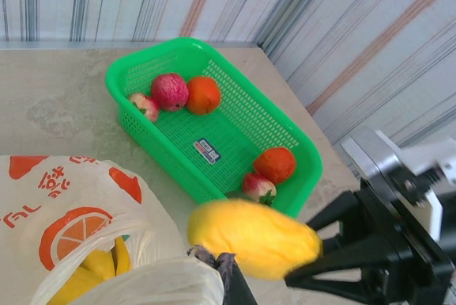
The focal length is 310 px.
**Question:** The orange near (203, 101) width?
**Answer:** Just about 6.3 centimetres.

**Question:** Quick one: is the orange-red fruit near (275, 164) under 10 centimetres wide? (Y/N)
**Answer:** Y

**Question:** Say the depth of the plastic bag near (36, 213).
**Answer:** Close to 24.8 centimetres.

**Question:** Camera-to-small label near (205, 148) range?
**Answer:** The small label near (205, 148) sits about 59.5 centimetres away.

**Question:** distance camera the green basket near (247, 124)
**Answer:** It's about 64.2 centimetres away.

